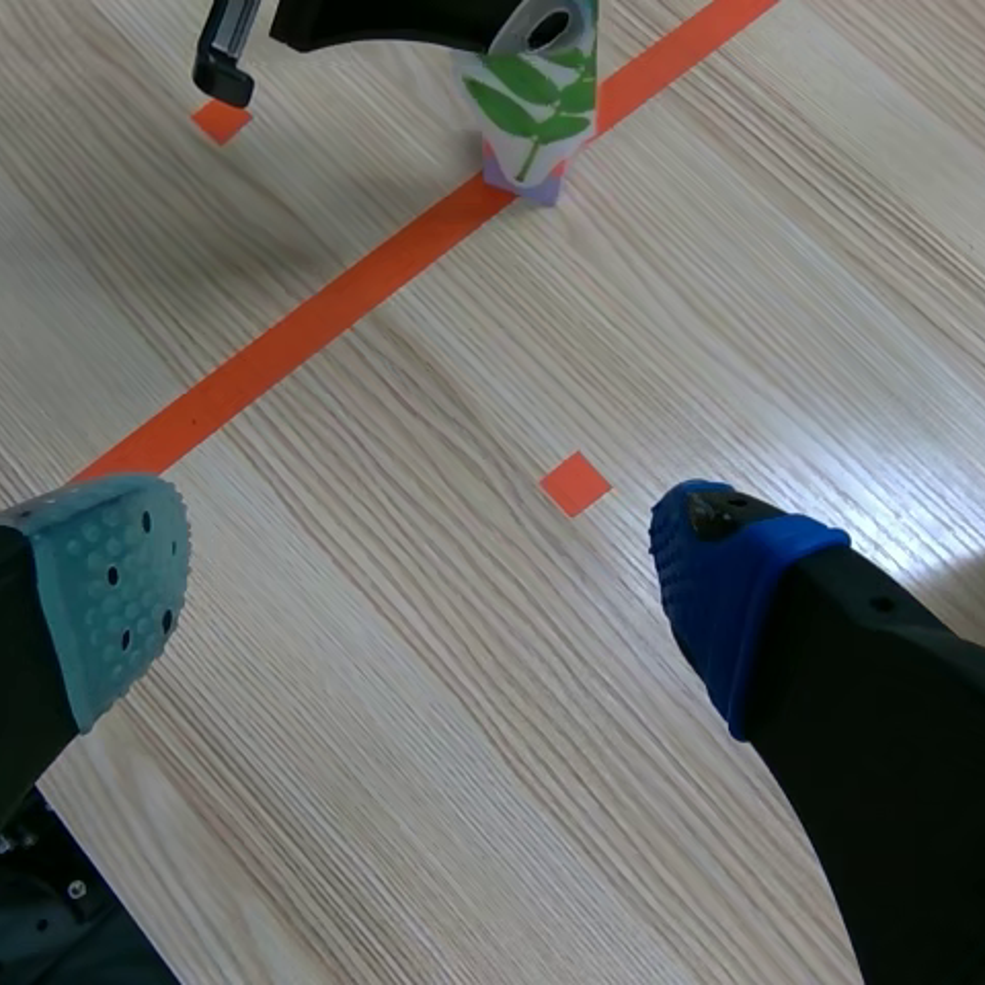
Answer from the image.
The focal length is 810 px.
How wide does the small orange square near (575, 487) measure? Tell me briefly.
2.1 cm, roughly.
What's the depth to the small orange square near (575, 487)? Tell me briefly.
Close to 30.6 cm.
